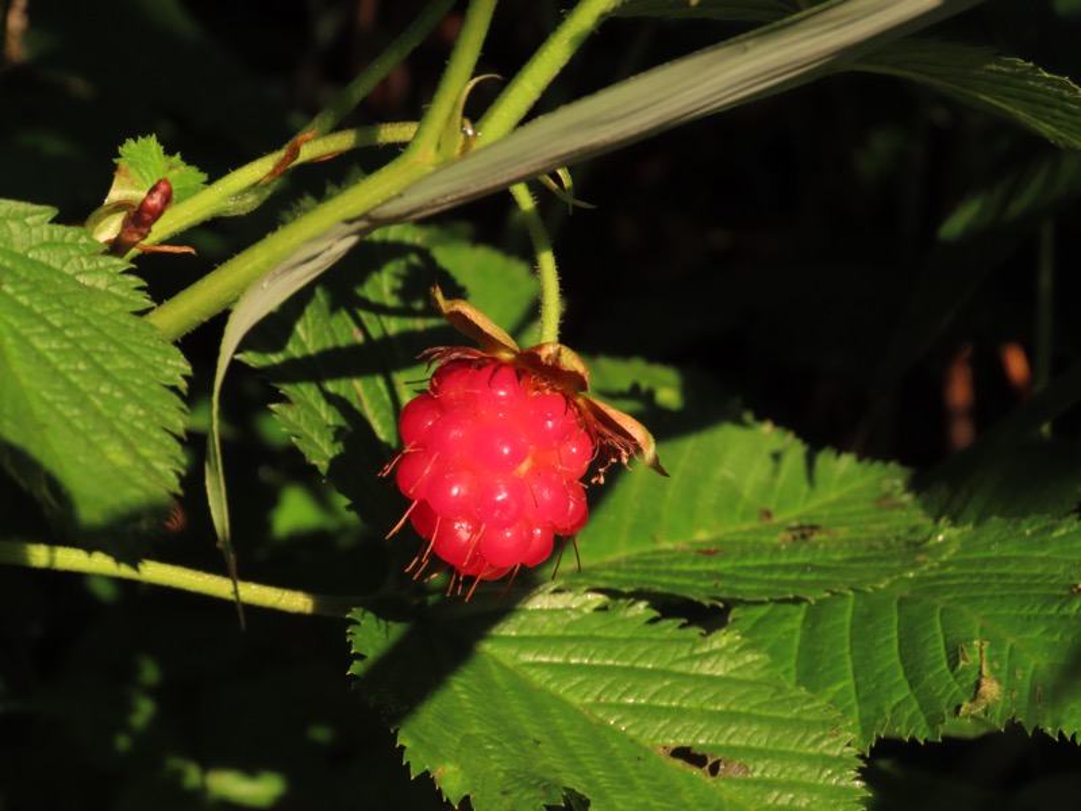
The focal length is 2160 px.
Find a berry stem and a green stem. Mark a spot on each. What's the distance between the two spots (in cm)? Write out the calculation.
Berry stem: at (542, 264), depth ≈ 15.7 cm
Green stem: at (277, 249), depth ≈ 14.9 cm
Gap across the image ≈ 1.8 cm
Depth gap = 15.7 - 14.9 = 0.8 cm
Total distance = √(gap across the image² + depth gap²) = √(1.8² + 0.8²) = 2.0 cm
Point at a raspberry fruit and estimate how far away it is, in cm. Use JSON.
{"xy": [504, 450], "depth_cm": 16.0}
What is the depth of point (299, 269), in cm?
14.3
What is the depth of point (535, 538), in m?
0.161
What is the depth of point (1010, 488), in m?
0.222
